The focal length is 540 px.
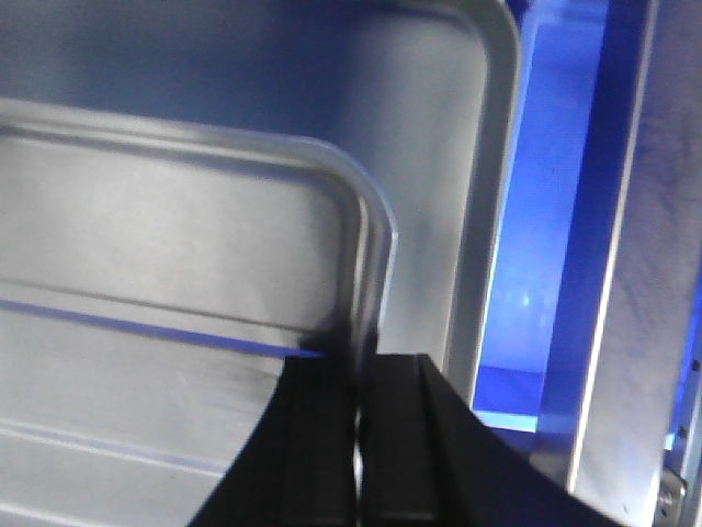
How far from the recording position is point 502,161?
0.709ft

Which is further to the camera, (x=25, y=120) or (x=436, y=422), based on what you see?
(x=25, y=120)

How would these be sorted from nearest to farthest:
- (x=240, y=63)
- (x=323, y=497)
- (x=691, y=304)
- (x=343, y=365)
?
(x=323, y=497)
(x=343, y=365)
(x=691, y=304)
(x=240, y=63)

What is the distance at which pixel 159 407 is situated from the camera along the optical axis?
13.9 centimetres

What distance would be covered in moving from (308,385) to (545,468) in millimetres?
129

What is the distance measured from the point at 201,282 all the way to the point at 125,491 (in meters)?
0.07

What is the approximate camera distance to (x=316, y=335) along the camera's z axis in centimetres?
12.3

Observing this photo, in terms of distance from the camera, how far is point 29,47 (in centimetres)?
23.3

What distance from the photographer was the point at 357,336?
0.12 meters

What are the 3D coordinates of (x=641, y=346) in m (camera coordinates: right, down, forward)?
(0.097, 0.034, 0.182)

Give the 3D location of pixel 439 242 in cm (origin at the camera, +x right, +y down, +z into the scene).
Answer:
(3.7, -0.1, 22.6)

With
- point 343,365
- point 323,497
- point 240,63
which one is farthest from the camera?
point 240,63

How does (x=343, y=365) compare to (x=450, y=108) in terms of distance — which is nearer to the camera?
(x=343, y=365)

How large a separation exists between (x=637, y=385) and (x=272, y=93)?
0.18 m

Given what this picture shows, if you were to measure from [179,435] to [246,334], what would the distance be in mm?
37

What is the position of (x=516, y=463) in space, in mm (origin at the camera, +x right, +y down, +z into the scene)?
(23, 31, 76)

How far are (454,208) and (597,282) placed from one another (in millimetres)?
65

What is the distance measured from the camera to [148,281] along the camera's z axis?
12.8cm

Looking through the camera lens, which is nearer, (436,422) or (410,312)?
(436,422)

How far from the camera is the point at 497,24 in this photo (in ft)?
0.72

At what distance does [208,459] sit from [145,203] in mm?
69

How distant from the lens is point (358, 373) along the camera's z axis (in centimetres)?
10.9

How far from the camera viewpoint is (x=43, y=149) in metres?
0.12
